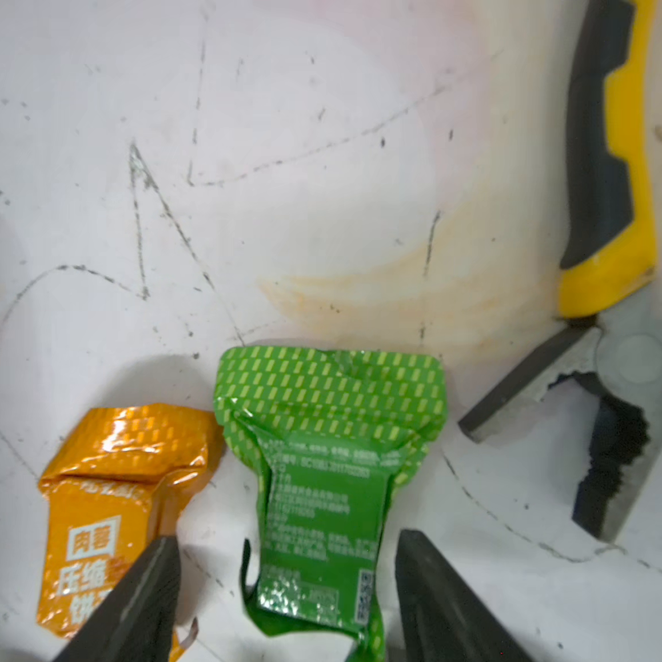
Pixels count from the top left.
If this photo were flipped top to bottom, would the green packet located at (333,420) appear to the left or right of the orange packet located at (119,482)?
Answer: Right.
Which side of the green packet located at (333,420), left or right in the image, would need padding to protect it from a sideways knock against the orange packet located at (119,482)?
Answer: Left.
